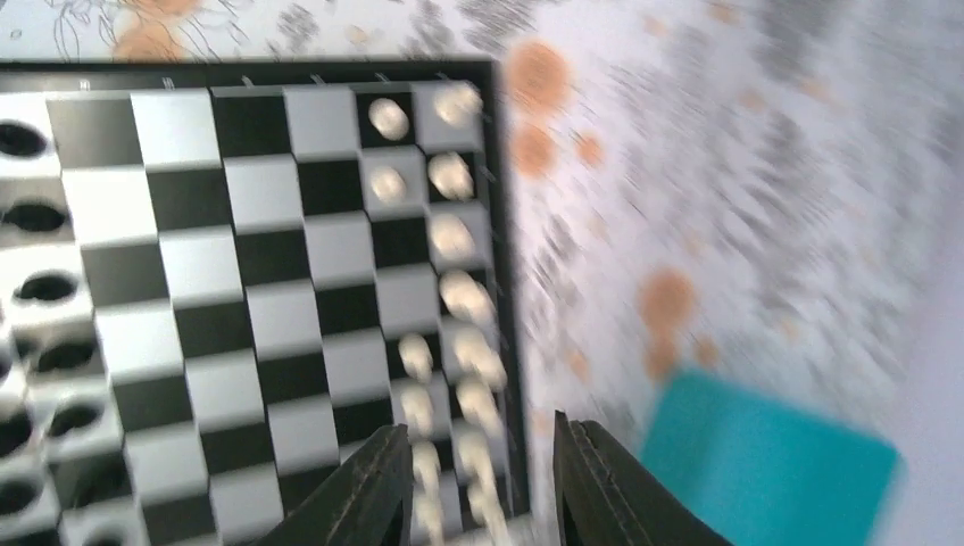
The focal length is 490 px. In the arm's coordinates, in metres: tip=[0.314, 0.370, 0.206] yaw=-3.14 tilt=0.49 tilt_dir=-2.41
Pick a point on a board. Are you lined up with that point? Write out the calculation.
Board: pixel (239, 241)
Spot straight below the gripper: (375, 304)
Offset right in the picture ≈ -0.064 m
Offset up in the picture ≈ 0.035 m
Picture right, in the arm's axes = (cos(yaw), sin(yaw)) = (cos(-3.14), sin(-3.14)) = (-1.000, -0.002)
Picture up, in the arm's axes = (-sin(yaw), cos(yaw)) = (0.002, -1.000)
Move = offset right × picture right + offset up × picture up = -0.064 × (-1.000, -0.002) + 0.035 × (0.002, -1.000) = (0.064, -0.035) m
Target = tip + move = (0.314, 0.370) + (0.064, -0.035) = (0.378, 0.335) m
Distance to move = √(0.064² + (-0.035)²) = 0.073 m
Lined up (within 0.02 m)? 0.073 ≥ 0.02, so no
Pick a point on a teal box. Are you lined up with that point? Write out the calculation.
Teal box: pixel (781, 477)
Spot straight below the gripper: (375, 304)
Offset right in the picture ≈ 0.321 m
Offset up in the picture ≈ -0.170 m
Picture right, in the arm's axes = (cos(yaw), sin(yaw)) = (cos(-3.14), sin(-3.14)) = (-1.000, -0.002)
Picture up, in the arm's axes = (-sin(yaw), cos(yaw)) = (0.002, -1.000)
Move = offset right × picture right + offset up × picture up = 0.321 × (-1.000, -0.002) + (-0.170) × (0.002, -1.000) = (-0.321, 0.169) m
Target = tip + move = (0.314, 0.370) + (-0.321, 0.169) = (-0.007, 0.539) m
Distance to move = √((-0.321)² + 0.169²) = 0.363 m
Lined up (within 0.02 m)? 0.363 ≥ 0.02, so no
